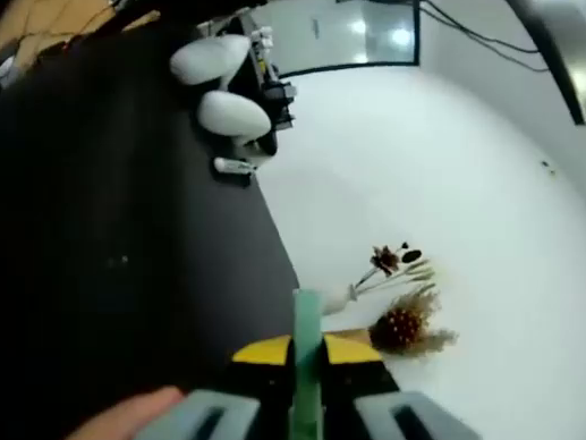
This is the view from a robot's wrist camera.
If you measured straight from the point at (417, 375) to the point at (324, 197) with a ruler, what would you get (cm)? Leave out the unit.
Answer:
69.0
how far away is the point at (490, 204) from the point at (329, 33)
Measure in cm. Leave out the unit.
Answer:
189.1
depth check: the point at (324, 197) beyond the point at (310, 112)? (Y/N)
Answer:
N.
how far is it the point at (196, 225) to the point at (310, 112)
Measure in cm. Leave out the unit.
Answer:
140.0
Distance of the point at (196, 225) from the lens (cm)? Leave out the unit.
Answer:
14.4
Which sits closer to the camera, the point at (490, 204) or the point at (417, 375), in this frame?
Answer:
point at (417, 375)
